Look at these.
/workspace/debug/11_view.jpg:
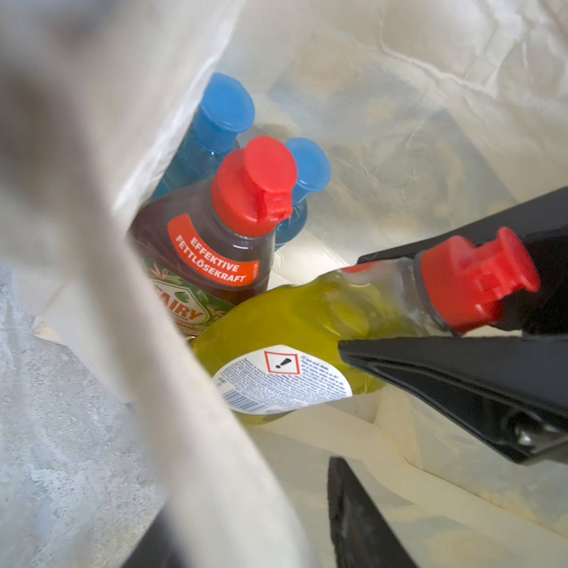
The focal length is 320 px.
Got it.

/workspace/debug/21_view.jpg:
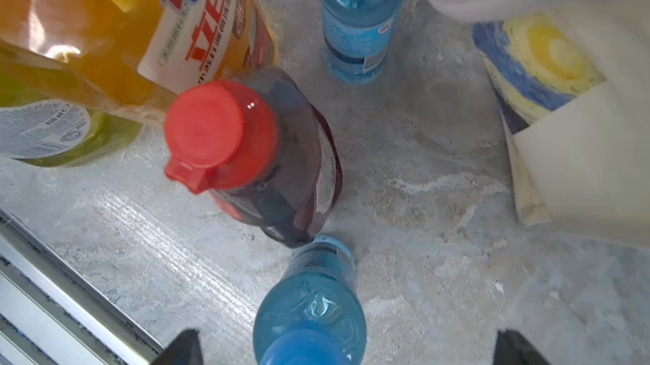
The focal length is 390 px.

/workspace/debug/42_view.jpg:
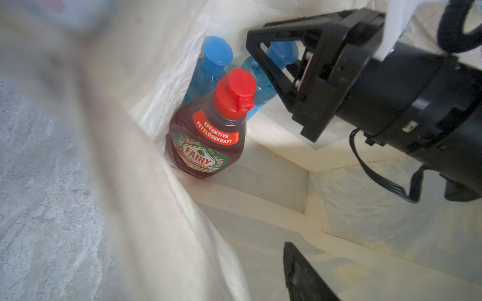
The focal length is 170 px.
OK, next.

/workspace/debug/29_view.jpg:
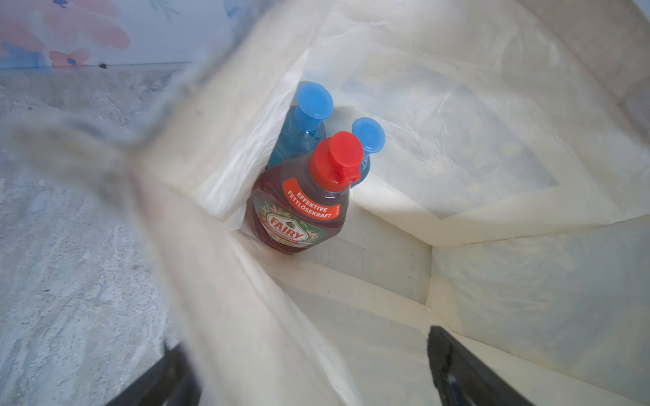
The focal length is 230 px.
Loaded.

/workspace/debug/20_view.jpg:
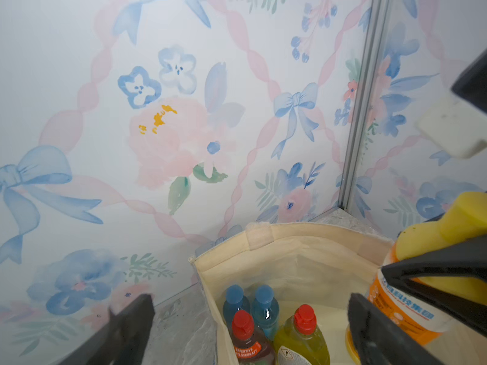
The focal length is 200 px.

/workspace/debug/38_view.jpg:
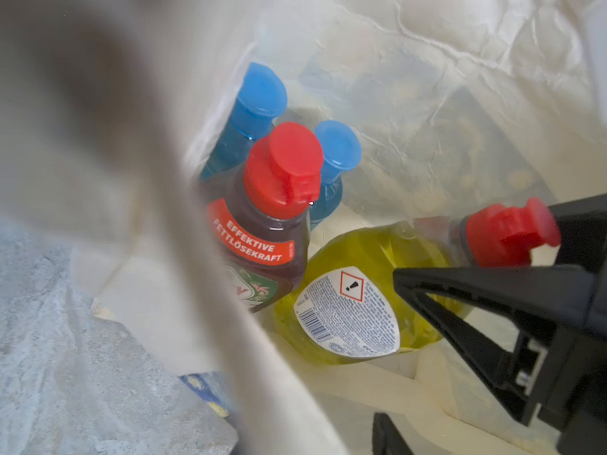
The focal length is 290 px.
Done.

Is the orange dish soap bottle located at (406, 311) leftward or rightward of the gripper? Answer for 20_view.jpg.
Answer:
right
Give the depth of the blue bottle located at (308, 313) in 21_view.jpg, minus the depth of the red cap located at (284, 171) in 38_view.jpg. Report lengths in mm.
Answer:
55 millimeters
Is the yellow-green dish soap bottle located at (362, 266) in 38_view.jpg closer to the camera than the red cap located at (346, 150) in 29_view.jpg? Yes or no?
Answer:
no
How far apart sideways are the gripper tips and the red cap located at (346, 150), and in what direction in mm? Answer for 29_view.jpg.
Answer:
right 14 millimeters
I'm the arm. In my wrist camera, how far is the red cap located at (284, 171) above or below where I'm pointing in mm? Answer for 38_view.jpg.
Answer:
up 69 millimeters
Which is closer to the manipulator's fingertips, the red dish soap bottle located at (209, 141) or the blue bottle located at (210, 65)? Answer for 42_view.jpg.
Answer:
the red dish soap bottle
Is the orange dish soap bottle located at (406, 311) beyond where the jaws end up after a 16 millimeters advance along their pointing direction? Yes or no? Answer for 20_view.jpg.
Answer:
yes
